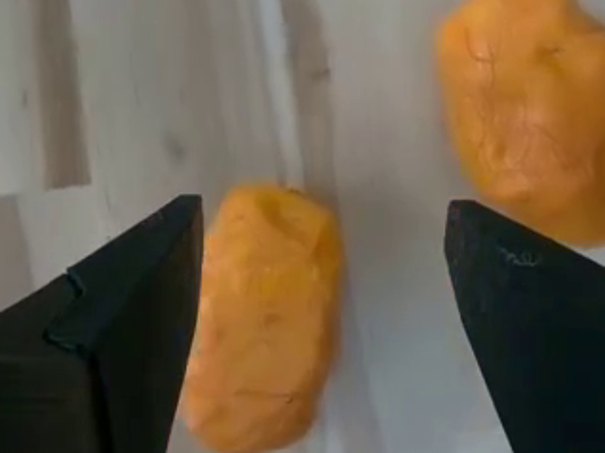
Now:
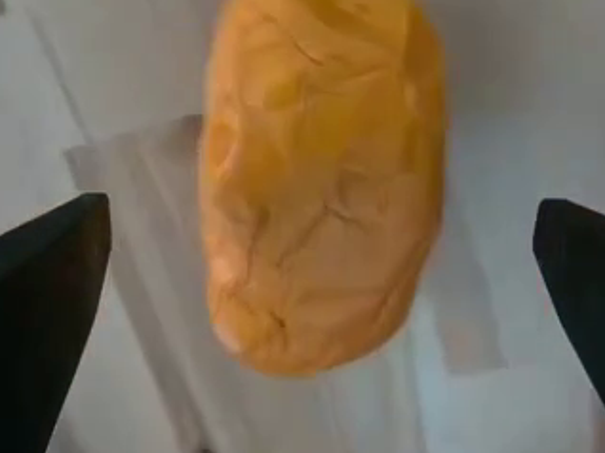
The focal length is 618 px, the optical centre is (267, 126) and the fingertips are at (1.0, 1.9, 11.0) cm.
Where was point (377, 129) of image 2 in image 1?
[292, 290]
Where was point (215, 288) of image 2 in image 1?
[185, 380]
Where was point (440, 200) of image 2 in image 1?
[334, 346]
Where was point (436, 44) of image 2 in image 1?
[340, 246]
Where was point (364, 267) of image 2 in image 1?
[278, 379]
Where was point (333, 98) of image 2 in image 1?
[270, 268]
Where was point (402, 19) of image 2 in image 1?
[317, 228]
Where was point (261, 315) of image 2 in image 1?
[209, 402]
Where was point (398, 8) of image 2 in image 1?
[317, 221]
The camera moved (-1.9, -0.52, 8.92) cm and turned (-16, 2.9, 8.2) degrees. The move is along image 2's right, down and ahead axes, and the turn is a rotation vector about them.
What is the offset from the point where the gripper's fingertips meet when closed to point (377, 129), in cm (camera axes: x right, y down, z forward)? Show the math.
Match in image 1: (292, 290)
Lens distortion: small
Corrected for the turn = (292, 290) rotated by (16, -2.9, -8.2) degrees = (271, 111)
Parallax in x = 271 - 377 = -106 px
Pixels from centre = 271 - 267 = 4 px
Depth = (focal length * move right - pixels from centre * move ahead) / parallax = (618 * (-1.9) - 4 * 8.92) / (-106) = (-1174.2 - 35.68) / (-106) = -1209.88 / (-106) = 11.4 cm
Right of the camera = (x - centre x) * depth / focal length = (377 - 267) * 11.4 / 618 = 2.0 cm
Down from the camera = (y - centre y) * depth / focal length = (129 - 126) * 11.4 / 618 = 0.1 cm
Offset = (right, down, depth) - fingertips = (2.0, 0.1, 11.4) - (1.0, 1.9, 11.0) = (1.0, -1.8, 0.4) cm
Would closing now pinch that exact spot? maybe
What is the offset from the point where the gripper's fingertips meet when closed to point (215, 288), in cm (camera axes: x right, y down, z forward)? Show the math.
Match in image 1: (185, 380)
Lens distortion: small
Corrected for the turn = (185, 380) rotated by (16, -2.9, -8.2) degrees = (183, 207)
Parallax in y = 207 - 288 = -81 px
Pixels from centre = 207 - 126 = 81 px
Depth = (focal length * move down - pixels from centre * move ahead) / parallax = (618 * (-0.52) - 81 * 8.92) / (-81) = (-321.36 - 722.52) / (-81) = -1043.88 / (-81) = 12.9 cm
Right of the camera = (x - centre x) * depth / focal length = (215 - 267) * 12.9 / 618 = -1.1 cm
Down from the camera = (y - centre y) * depth / focal length = (288 - 126) * 12.9 / 618 = 3.4 cm
Offset = (right, down, depth) - fingertips = (-1.1, 3.4, 12.9) - (1.0, 1.9, 11.0) = (-2.1, 1.5, 1.9) cm
Would closing now pinch that exact spot? no
